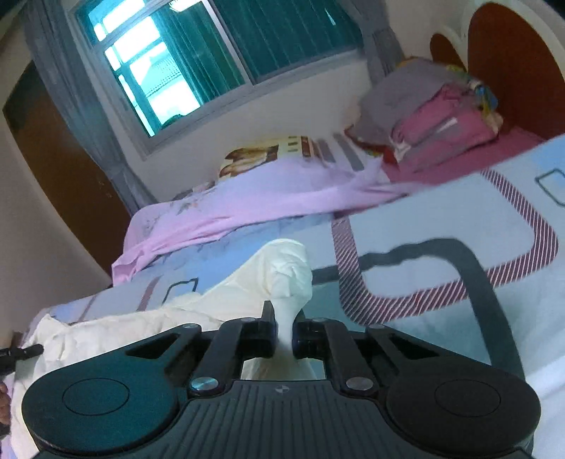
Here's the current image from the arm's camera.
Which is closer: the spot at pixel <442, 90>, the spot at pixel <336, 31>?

the spot at pixel <442, 90>

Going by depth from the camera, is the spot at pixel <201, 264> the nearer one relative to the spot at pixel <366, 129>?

yes

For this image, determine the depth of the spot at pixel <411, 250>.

0.233 meters

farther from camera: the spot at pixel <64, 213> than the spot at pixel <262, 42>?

yes

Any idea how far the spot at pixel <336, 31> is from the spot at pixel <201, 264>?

1.588 meters

